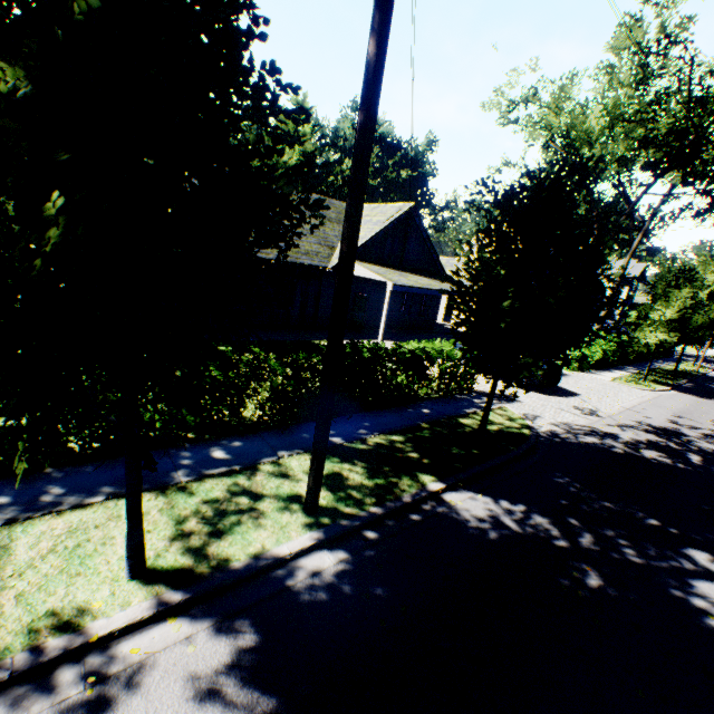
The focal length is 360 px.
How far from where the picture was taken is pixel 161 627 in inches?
146

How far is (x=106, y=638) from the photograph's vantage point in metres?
3.49

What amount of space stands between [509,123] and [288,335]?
16023mm

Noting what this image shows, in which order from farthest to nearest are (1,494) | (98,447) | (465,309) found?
1. (465,309)
2. (98,447)
3. (1,494)

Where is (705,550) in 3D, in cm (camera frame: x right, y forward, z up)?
(619, 634, -344)

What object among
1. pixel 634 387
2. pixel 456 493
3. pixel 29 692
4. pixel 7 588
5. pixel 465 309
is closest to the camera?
pixel 29 692

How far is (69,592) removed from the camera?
3.79 m

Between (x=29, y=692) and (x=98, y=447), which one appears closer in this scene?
(x=29, y=692)

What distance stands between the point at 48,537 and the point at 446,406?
940 cm

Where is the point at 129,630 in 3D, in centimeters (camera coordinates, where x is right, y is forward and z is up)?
(-230, 362, -277)

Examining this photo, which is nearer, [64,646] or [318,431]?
[64,646]

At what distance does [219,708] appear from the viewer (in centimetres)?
313

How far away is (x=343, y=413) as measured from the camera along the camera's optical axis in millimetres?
9117

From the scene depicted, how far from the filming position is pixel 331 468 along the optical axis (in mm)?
6824

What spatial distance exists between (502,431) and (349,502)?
574cm

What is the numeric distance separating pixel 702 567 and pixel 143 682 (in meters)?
8.11

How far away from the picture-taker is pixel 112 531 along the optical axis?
4.62 m

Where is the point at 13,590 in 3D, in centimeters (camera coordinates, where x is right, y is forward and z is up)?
(-357, 372, -243)

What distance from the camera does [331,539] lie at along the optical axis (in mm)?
5188

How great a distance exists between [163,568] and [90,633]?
85 cm

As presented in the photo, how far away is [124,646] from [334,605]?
214cm

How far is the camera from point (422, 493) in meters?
6.48

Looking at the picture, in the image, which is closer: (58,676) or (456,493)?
(58,676)
